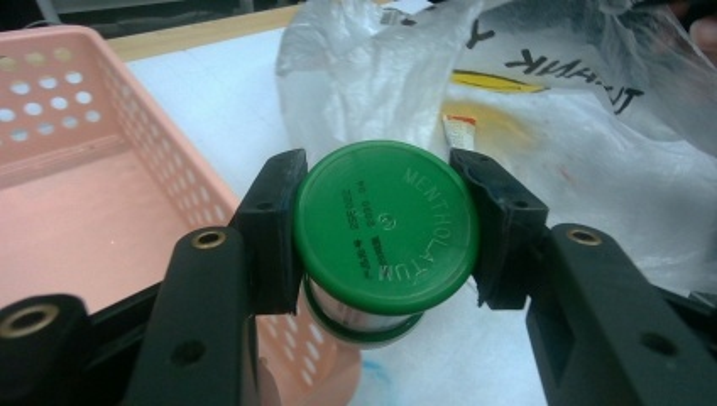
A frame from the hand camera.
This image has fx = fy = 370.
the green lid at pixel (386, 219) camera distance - 3 inches
